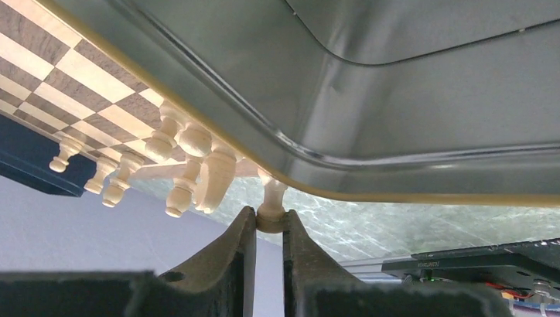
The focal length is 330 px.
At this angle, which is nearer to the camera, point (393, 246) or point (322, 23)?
point (322, 23)

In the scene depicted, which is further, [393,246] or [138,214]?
[138,214]

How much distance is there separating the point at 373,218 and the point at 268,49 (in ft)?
0.704

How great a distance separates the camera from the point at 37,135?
0.987 ft

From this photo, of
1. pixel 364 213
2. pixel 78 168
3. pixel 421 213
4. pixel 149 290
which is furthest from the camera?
pixel 78 168

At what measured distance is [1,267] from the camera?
489 millimetres

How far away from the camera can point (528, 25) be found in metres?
0.092

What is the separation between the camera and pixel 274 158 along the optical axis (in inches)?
3.85

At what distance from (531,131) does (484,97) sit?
0.053ft

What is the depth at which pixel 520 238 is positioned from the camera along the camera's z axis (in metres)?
0.218

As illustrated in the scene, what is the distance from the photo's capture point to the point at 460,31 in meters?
0.100

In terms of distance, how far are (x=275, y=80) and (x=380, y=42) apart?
0.133 ft

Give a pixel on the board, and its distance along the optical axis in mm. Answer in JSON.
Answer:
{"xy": [46, 56], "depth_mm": 155}

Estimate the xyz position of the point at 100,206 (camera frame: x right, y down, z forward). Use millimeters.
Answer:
(-290, 77, 539)

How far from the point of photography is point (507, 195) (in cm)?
6.7

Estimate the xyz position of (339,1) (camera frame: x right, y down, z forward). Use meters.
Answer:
(0.019, -0.049, 0.106)

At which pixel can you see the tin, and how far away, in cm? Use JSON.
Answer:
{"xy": [440, 99], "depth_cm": 9.4}

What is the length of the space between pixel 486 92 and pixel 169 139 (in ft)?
0.380

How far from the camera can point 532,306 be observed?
0.340 m
